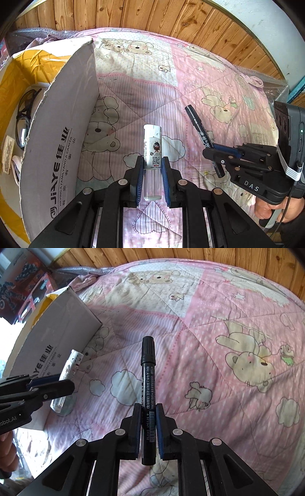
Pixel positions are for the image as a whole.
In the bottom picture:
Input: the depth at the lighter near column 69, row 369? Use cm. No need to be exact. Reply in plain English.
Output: By my estimate, the lighter near column 69, row 369 is 13 cm from the camera.
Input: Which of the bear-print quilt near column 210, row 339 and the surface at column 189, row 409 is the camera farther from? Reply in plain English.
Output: Of the bear-print quilt near column 210, row 339 and the surface at column 189, row 409, the camera is farther from the bear-print quilt near column 210, row 339.
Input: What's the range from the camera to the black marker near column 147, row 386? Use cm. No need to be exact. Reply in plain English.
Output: Seen from the camera, the black marker near column 147, row 386 lies at a depth of 12 cm.
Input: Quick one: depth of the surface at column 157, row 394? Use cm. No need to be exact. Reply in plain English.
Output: Relative to the camera, the surface at column 157, row 394 sits at a depth of 17 cm.
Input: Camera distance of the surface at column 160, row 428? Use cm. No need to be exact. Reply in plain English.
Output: Relative to the camera, the surface at column 160, row 428 sits at a depth of 9 cm.
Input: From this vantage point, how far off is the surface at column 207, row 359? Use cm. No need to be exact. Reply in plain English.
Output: From the lens, the surface at column 207, row 359 is about 17 cm away.
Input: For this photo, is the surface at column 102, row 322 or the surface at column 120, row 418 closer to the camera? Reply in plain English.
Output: Looking at the surface at column 102, row 322 and the surface at column 120, row 418, what sits nearer the lens is the surface at column 120, row 418.
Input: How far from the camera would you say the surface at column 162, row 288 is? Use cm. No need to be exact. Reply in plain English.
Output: From the lens, the surface at column 162, row 288 is about 25 cm away.
